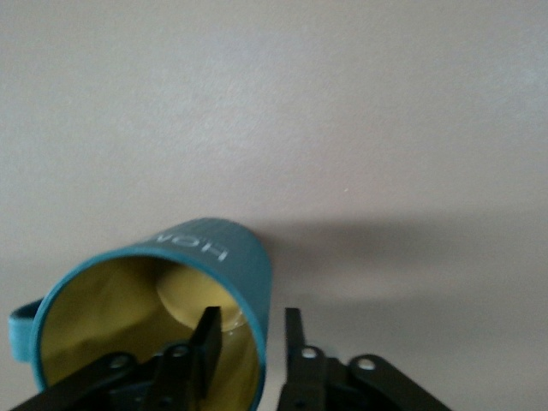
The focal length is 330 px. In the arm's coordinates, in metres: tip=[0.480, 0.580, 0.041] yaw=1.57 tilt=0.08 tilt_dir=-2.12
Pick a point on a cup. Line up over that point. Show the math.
Cup: at (138, 297)
Where the gripper would land: (263, 297)
Gap right in the image: about -0.069 m
Gap up in the image: about 0.007 m
Image right, in the arm's axes = (cos(yaw), sin(yaw)) = (cos(1.57), sin(1.57)) = (0.001, 1.000)
Image up, in the arm's axes = (-sin(yaw), cos(yaw)) = (-1.000, 0.001)
Move = gap right * image right + gap up * image up = -0.069 * (0.001, 1.000) + 0.007 * (-1.000, 0.001) = (-0.007, -0.069) m
Target = tip + move = (0.480, 0.580) + (-0.007, -0.069) = (0.473, 0.511) m
Length of the move = sqrt((-0.007)^2 + (-0.069)^2) = 0.069 m
Lined up before moving (within 0.02 m)? 0.069 >= 0.02, so no
